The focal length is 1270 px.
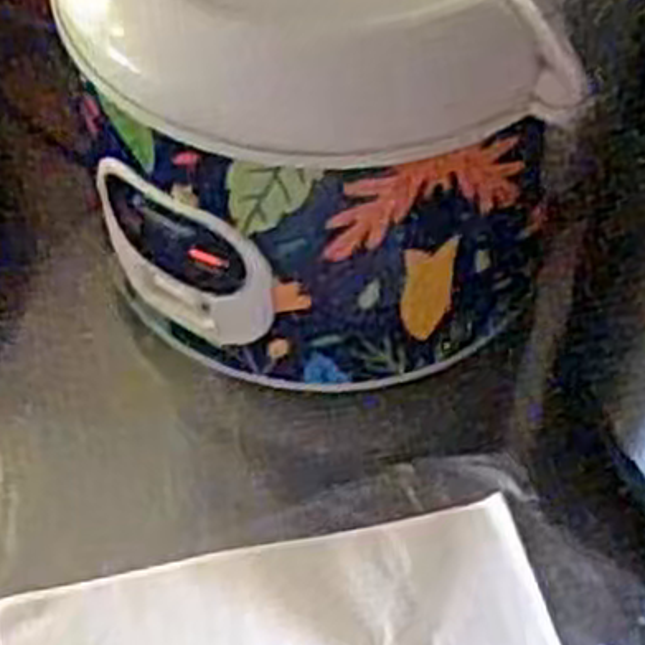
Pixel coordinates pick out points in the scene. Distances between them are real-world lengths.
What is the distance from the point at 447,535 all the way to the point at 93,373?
217 millimetres

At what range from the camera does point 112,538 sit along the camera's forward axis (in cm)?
61.9

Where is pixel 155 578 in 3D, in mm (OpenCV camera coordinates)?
(-79, 121, 598)

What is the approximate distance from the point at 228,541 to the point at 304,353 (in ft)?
0.326

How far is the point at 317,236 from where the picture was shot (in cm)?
55.0

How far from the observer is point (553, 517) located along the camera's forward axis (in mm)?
604

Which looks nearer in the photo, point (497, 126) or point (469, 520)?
point (497, 126)

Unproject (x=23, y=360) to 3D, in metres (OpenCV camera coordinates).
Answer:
(-0.164, 0.021, 0.695)

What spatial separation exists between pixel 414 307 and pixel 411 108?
110 mm

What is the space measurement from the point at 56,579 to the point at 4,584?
25mm

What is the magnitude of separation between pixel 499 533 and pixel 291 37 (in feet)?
0.826

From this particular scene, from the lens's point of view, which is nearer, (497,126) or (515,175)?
(497,126)

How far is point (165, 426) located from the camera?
2.187 ft

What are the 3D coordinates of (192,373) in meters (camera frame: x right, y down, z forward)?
(-0.071, 0.028, 0.684)

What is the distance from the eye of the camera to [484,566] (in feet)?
1.956

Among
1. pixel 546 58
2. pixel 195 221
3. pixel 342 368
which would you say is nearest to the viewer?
pixel 546 58

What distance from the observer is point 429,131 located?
0.520 meters

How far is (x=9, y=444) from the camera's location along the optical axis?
65.9cm

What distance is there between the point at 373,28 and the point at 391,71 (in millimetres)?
20

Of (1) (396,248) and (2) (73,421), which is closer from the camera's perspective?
(1) (396,248)

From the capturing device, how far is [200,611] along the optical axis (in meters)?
0.590

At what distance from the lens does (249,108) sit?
52.3cm

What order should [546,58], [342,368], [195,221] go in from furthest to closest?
[342,368]
[195,221]
[546,58]
